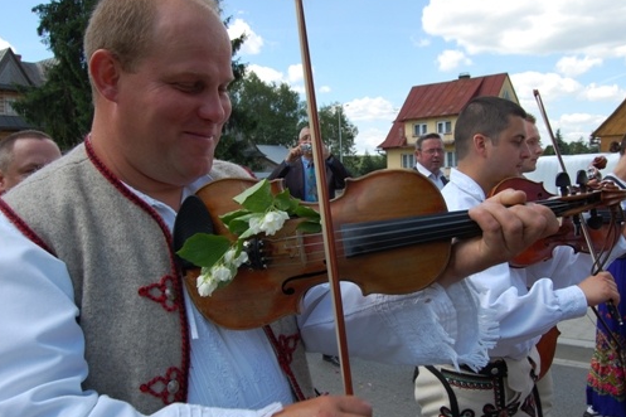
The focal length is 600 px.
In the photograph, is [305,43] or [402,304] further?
[402,304]

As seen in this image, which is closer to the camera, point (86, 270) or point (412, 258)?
point (86, 270)

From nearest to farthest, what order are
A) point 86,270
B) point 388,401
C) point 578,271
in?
point 86,270
point 578,271
point 388,401

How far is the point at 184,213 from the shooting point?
1.33 metres

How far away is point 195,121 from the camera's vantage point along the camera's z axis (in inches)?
51.2

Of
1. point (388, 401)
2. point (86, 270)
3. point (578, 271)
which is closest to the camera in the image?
point (86, 270)

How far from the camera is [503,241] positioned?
1.40 metres

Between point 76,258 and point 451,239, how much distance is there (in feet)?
2.73

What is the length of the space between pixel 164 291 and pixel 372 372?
4449 mm

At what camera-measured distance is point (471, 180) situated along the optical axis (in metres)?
2.72

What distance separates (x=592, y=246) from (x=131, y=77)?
7.05 feet

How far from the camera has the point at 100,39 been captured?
1.32 m

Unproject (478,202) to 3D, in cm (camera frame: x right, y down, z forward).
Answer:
(72, -3, 260)

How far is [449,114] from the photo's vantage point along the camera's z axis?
1634 inches

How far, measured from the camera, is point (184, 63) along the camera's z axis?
1.25 m

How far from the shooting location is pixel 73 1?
65.9 ft

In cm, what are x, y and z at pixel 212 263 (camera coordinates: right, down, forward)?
(-21, 11, 125)

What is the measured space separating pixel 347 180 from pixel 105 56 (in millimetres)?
638

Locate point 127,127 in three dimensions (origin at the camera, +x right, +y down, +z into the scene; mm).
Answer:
(-393, -171, 1306)

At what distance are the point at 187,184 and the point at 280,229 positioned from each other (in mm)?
264

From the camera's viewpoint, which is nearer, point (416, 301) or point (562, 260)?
point (416, 301)

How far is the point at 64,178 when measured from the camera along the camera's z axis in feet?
4.25

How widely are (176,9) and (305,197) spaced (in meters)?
5.54
